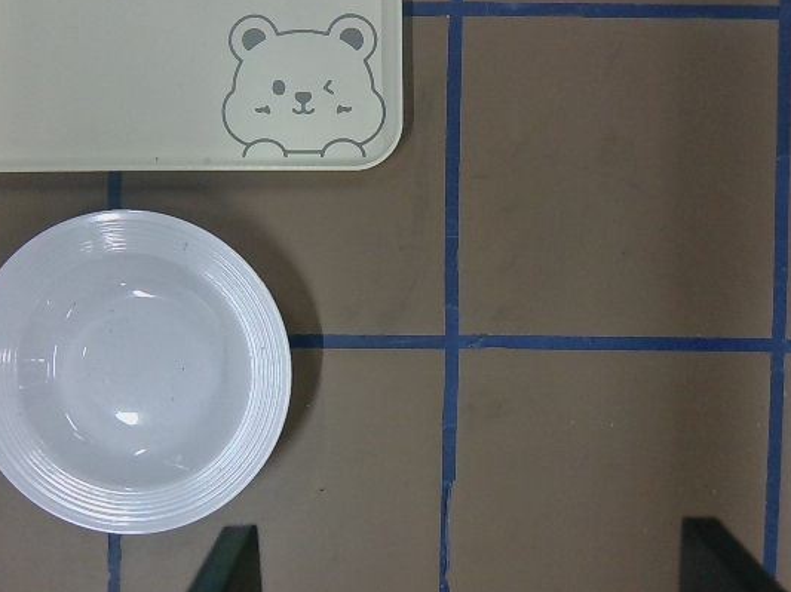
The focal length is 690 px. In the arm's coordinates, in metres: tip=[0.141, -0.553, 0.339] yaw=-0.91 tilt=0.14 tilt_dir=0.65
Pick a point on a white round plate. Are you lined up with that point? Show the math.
White round plate: at (125, 370)
Where the gripper would land: (432, 379)
Error right in the picture ≈ -0.223 m
Error up in the picture ≈ 0.011 m
Picture right, in the arm's axes = (cos(yaw), sin(yaw)) = (cos(-0.91), sin(-0.91)) = (0.614, -0.790)
Picture up, in the arm's axes = (-sin(yaw), cos(yaw)) = (0.790, 0.614)
Move = error right × picture right + error up × picture up = -0.223 × (0.614, -0.790) + 0.011 × (0.790, 0.614) = (-0.128, 0.183) m
Target = tip + move = (0.141, -0.553) + (-0.128, 0.183) = (0.013, -0.370) m
Length of the move = √((-0.128)² + 0.183²) = 0.223 m
Lined up (within 0.02 m)? 0.223 ≥ 0.02, so no
